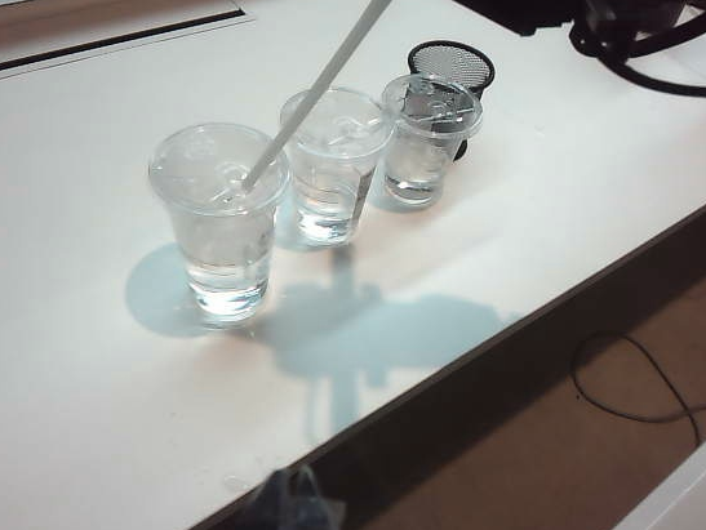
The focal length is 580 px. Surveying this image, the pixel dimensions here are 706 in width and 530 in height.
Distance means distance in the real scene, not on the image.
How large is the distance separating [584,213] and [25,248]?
55.8 cm

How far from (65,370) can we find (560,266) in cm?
45.7

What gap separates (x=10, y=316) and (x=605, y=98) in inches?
29.10

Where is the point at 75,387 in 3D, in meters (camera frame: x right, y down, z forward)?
(-0.212, 0.094, 0.450)

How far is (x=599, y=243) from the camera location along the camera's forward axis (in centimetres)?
61.4

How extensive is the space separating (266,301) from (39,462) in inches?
8.17

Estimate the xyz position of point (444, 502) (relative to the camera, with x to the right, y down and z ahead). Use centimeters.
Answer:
(17.1, 44.3, 110.3)

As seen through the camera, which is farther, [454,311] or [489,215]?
[489,215]

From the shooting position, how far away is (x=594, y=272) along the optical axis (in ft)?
1.929

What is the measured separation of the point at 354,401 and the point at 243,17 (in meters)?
0.588

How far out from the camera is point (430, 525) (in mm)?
1074

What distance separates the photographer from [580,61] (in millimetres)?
842

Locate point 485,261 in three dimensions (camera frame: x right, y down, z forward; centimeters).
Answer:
(13.1, -0.4, 57.9)

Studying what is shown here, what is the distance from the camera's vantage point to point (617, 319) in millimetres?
1428

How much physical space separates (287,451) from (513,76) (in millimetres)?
596

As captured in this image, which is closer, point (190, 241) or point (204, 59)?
point (190, 241)

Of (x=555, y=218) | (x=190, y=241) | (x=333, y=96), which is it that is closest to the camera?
(x=190, y=241)

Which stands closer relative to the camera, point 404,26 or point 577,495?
point 404,26

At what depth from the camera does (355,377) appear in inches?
19.01

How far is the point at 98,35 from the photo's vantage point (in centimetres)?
74.3

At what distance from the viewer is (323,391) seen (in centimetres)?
47.2

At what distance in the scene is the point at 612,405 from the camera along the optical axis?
127.8cm

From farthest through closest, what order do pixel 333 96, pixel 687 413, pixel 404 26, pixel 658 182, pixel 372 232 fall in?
pixel 687 413 > pixel 404 26 > pixel 658 182 > pixel 372 232 > pixel 333 96
